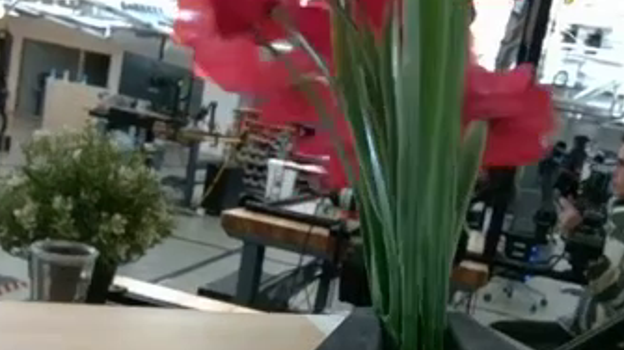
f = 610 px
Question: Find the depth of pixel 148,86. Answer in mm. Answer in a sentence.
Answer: Measured from the camera, pixel 148,86 is 5443 millimeters away.

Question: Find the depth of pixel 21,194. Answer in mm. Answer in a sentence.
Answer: Measured from the camera, pixel 21,194 is 598 millimeters away.

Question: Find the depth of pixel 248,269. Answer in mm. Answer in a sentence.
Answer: Measured from the camera, pixel 248,269 is 1827 millimeters away.

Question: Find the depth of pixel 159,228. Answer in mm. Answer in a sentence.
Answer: Measured from the camera, pixel 159,228 is 653 millimeters away.

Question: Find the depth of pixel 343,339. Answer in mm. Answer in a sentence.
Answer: Measured from the camera, pixel 343,339 is 89 millimeters away.

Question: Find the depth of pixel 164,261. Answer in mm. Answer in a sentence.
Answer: Measured from the camera, pixel 164,261 is 4221 millimeters away.

